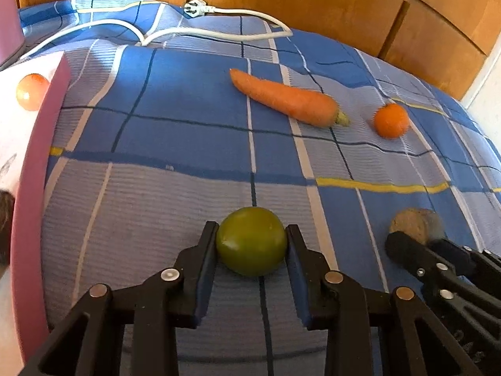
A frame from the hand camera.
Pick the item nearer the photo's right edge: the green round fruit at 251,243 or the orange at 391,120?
the orange

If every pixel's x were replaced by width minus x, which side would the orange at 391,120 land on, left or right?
left

